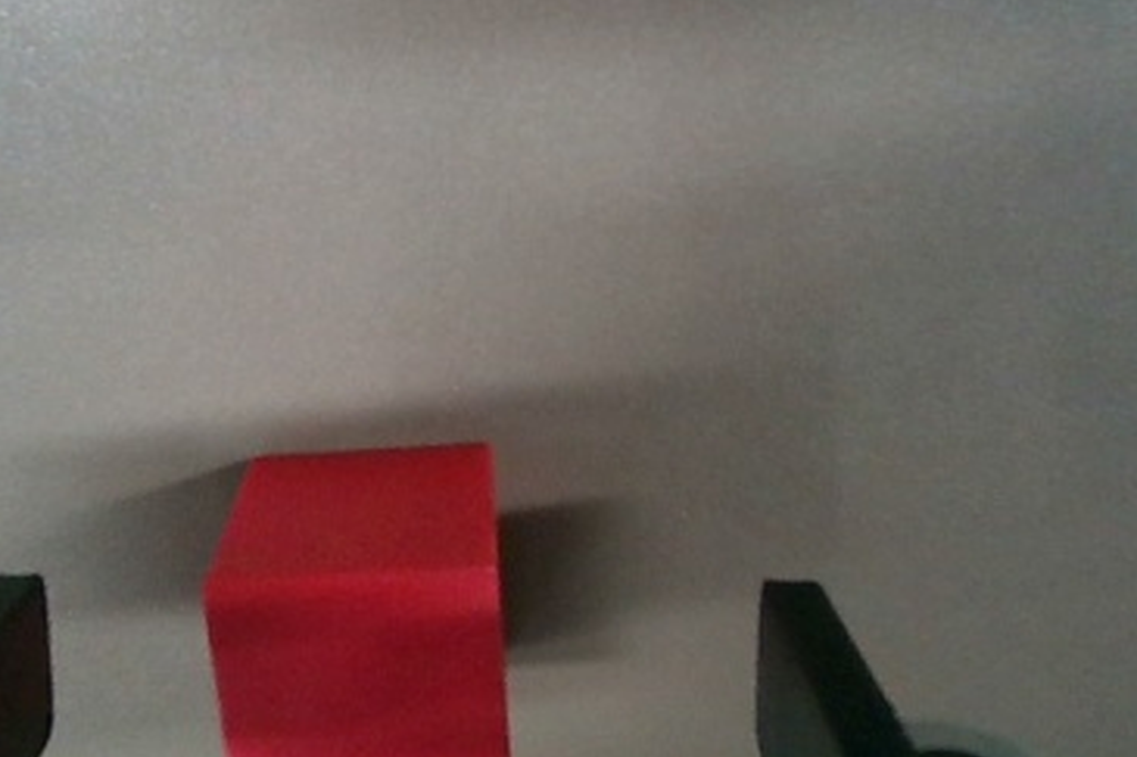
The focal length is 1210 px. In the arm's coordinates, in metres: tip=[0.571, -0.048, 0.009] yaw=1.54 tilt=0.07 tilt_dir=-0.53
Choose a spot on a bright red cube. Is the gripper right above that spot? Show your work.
Bright red cube: at (362, 637)
Going straight down, the gripper lands at: (404, 656)
Error right in the image ≈ -0.002 m
Error up in the image ≈ 0.017 m
Image right, in the arm's axes = (cos(yaw), sin(yaw)) = (cos(1.54), sin(1.54)) = (0.031, 1.000)
Image up, in the arm's axes = (-sin(yaw), cos(yaw)) = (-1.000, 0.031)
Move = error right × image right + error up × image up = -0.002 × (0.031, 1.000) + 0.017 × (-1.000, 0.031) = (-0.017, -0.001) m
Goal = tip + move = (0.571, -0.048) + (-0.017, -0.001) = (0.554, -0.049) m
Distance to move = √((-0.017)² + (-0.001)²) = 0.017 m
Lined up (within 0.02 m)? 0.017 < 0.02, so yes
